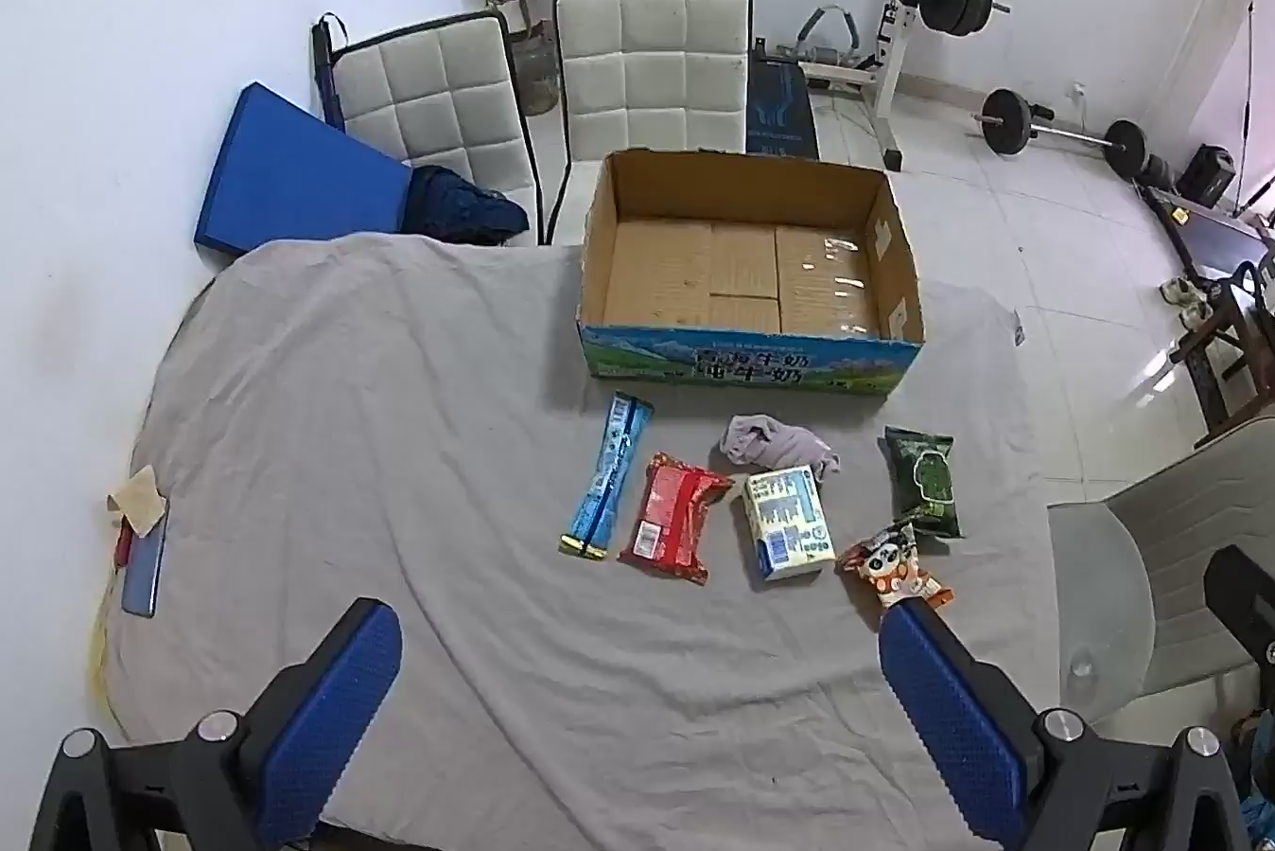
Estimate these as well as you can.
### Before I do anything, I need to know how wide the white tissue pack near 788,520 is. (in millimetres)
Approximately 60 millimetres.

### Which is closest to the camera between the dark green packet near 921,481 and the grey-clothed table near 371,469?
The dark green packet is nearer the lens.

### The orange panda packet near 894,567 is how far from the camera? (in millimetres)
Looks like 425 millimetres.

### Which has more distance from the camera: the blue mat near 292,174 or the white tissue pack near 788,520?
It would be the blue mat.

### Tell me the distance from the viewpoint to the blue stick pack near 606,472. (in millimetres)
Estimated at 499 millimetres.

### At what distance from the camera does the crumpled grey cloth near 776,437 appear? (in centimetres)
Around 48.3 centimetres.

